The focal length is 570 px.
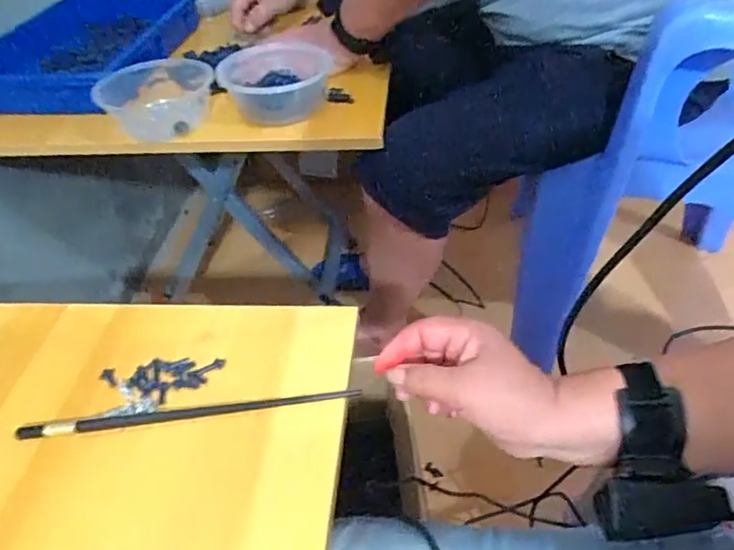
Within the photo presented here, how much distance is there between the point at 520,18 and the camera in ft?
2.194

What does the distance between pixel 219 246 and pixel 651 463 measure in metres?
1.110

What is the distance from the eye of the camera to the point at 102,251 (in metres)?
1.108

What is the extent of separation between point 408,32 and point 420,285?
1.868ft

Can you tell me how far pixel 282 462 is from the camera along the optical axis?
39.6 centimetres

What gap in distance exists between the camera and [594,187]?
2.314ft

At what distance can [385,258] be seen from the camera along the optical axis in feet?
3.762

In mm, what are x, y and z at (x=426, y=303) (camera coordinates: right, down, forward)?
(116, 55, 1119)

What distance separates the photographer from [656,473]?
341 mm

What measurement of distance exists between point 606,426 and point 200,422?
26.3 centimetres

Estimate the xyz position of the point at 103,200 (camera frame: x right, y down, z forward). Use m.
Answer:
(-0.500, -0.142, 1.084)

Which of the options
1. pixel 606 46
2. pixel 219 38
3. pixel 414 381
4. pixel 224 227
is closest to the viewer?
pixel 414 381

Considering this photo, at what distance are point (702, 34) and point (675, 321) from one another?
0.656m

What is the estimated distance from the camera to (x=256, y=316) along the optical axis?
0.464m

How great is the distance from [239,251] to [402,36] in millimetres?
738

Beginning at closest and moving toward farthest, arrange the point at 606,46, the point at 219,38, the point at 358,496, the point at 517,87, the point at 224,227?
the point at 606,46 → the point at 517,87 → the point at 358,496 → the point at 219,38 → the point at 224,227

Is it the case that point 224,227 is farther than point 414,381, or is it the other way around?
point 224,227

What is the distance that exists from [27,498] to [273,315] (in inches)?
8.03

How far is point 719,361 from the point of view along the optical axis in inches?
14.33

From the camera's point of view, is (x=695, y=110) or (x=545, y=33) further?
(x=695, y=110)

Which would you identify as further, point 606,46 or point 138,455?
point 606,46

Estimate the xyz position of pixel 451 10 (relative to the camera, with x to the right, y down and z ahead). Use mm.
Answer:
(102, -322, 697)

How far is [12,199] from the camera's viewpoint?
3.058 feet
